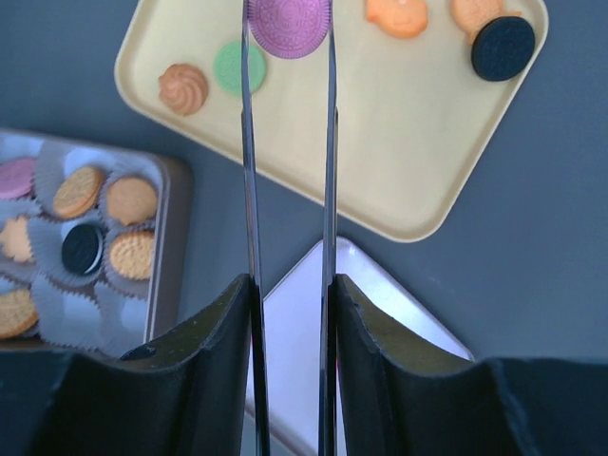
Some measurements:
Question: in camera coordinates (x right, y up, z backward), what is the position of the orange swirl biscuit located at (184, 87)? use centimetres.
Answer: (-9.9, 12.0, -30.9)

